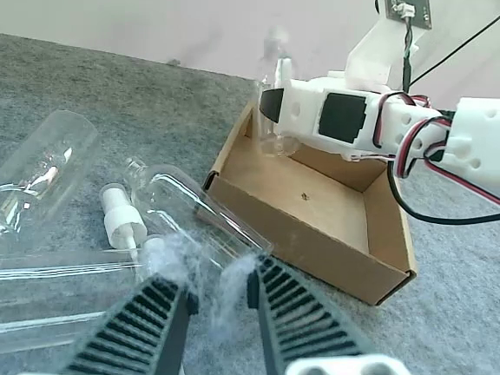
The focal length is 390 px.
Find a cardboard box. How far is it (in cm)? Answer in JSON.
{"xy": [331, 218], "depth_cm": 35.2}
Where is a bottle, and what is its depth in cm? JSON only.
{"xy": [26, 193], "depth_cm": 24.6}
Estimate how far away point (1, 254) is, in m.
0.210
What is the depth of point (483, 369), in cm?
28.3
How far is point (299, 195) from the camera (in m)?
0.359
